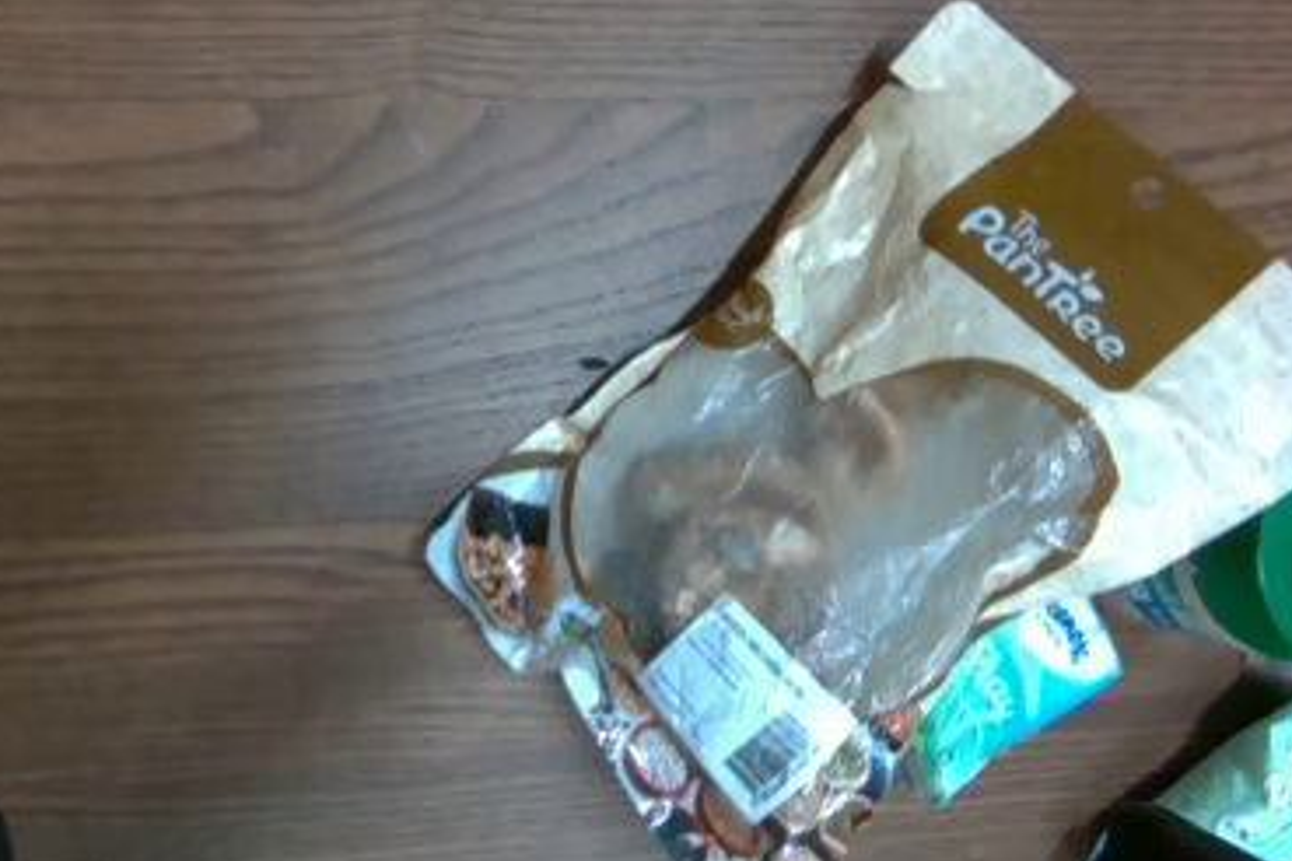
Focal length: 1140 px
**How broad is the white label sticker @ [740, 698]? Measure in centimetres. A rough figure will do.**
Something like 5 cm.

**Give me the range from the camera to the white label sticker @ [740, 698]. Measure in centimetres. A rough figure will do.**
Roughly 29 cm.

